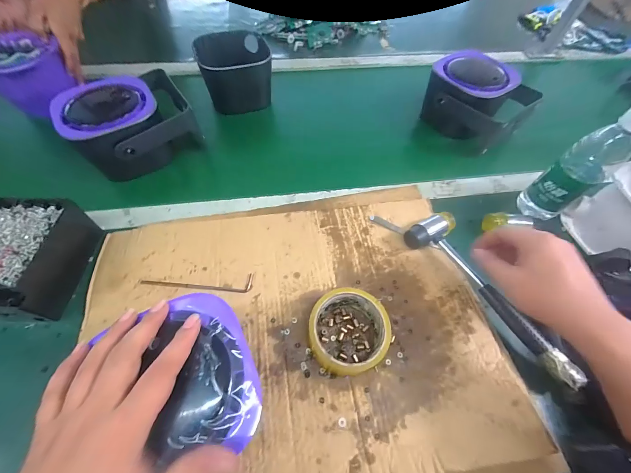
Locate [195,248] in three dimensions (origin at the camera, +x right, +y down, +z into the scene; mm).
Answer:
(-172, 17, 389)

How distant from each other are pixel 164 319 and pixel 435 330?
305 millimetres

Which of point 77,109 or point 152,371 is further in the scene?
point 77,109

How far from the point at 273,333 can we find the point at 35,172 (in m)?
1.004

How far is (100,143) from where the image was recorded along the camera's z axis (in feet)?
1.330

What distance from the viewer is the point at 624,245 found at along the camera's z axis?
38.7cm

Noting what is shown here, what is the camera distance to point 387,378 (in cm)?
31.2

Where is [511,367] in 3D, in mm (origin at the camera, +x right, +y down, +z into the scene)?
(233, 156, 322)

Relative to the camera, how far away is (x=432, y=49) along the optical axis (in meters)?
0.737

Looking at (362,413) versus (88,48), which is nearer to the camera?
(362,413)

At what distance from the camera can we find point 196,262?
14.90 inches

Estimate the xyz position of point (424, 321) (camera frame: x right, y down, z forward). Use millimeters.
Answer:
(140, 110, 348)

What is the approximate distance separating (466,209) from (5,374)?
0.737m

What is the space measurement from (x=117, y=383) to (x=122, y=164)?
0.379 meters

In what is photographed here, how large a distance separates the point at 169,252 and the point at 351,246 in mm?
259

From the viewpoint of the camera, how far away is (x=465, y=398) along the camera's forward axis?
30.5 cm

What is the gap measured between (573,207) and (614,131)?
0.462 feet

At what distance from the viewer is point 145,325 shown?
8.67 inches

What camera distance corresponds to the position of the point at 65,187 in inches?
38.05

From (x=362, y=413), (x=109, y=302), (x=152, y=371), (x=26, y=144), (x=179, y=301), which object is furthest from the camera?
(x=26, y=144)

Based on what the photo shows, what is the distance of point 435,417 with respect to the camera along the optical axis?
0.965ft

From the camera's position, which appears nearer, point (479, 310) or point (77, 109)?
point (479, 310)

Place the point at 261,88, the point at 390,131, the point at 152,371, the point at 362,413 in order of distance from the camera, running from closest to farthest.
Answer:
the point at 152,371 < the point at 362,413 < the point at 261,88 < the point at 390,131
